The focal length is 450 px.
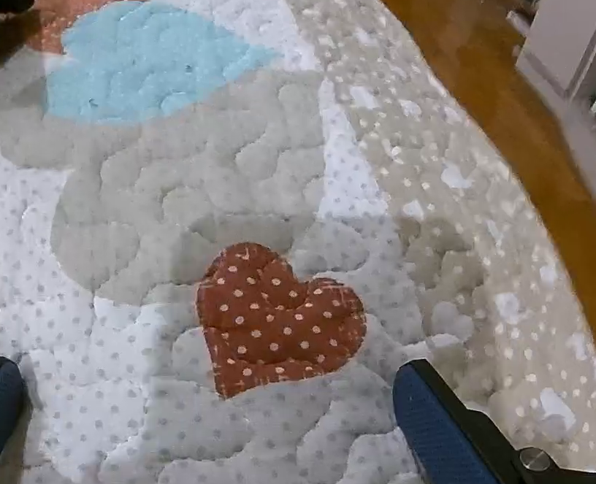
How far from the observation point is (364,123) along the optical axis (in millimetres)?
166

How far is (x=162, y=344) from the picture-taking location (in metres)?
0.10

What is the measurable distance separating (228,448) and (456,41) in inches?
66.27

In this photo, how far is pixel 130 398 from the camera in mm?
93

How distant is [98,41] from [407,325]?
16.7 cm

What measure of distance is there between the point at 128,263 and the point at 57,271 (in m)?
0.02

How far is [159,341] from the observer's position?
0.338 feet

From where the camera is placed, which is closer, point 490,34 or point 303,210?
point 303,210

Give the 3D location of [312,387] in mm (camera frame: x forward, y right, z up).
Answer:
(103, 4, -34)

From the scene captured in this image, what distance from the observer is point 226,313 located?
0.363 ft

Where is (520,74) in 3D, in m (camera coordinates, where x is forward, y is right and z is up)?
(1.398, 0.827, 0.577)

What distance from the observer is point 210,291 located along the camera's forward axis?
0.11m

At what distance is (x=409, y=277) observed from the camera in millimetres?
129

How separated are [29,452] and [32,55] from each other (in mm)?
167

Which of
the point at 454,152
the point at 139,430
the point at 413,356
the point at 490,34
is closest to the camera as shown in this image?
the point at 139,430

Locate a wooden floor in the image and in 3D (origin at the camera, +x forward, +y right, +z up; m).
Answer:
(507, 80), at (1.348, 0.741, 0.530)

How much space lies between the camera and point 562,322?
0.14m
